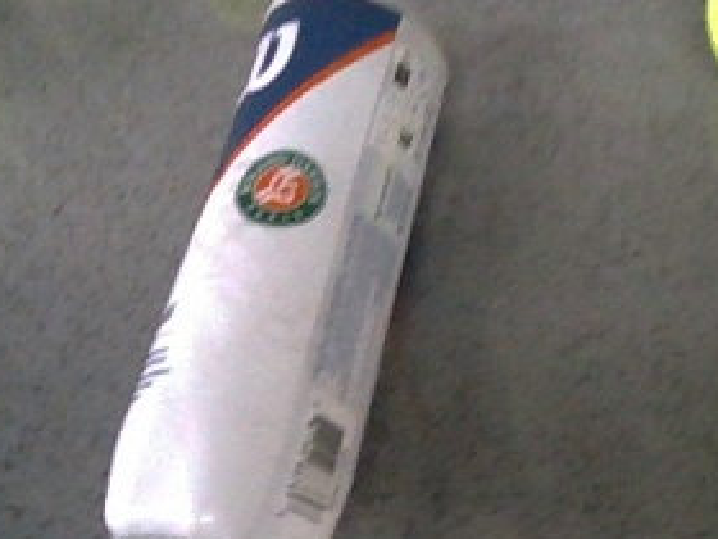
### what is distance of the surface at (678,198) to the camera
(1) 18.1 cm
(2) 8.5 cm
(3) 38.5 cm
3

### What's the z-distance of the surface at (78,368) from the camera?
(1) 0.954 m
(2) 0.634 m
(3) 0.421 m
3

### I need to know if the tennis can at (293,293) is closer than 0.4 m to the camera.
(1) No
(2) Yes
2

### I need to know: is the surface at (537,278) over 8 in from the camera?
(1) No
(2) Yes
2

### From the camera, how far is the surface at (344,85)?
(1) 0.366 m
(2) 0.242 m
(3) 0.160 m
1

